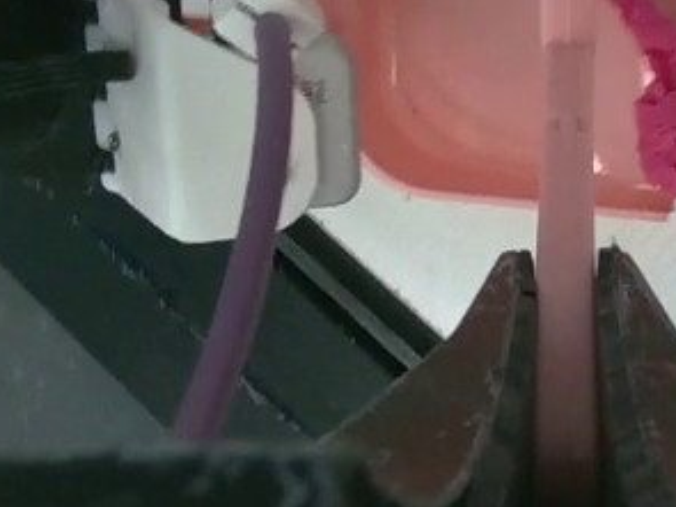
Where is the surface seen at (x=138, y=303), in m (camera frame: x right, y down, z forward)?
(-0.094, 0.023, 0.531)

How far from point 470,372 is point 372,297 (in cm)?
37.0

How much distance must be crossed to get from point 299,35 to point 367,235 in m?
0.215

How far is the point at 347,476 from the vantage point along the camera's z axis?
0.035 meters

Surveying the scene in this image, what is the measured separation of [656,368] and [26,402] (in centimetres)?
56.1

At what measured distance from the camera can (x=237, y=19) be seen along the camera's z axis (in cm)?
21.9

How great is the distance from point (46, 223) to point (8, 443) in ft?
0.507

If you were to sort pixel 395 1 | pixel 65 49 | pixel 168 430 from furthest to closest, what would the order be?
pixel 168 430, pixel 395 1, pixel 65 49

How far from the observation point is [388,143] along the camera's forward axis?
404 mm

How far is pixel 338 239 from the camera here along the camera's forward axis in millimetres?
458

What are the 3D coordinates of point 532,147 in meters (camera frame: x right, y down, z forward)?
(0.074, -0.040, 0.374)

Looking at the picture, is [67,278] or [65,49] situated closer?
[65,49]

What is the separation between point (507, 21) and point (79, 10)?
0.159m

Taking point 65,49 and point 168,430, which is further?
point 168,430

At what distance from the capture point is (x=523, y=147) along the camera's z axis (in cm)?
37.6

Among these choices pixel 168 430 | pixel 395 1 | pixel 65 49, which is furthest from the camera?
pixel 168 430

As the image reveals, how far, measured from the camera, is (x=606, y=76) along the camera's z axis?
1.130 ft

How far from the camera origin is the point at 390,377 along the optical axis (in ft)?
1.510

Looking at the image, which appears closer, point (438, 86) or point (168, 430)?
point (438, 86)

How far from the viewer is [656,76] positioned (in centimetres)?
32.8

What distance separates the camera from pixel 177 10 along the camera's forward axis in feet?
0.892

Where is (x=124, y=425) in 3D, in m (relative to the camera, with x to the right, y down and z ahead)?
(-0.106, 0.088, 0.570)

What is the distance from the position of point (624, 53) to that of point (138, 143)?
173 millimetres
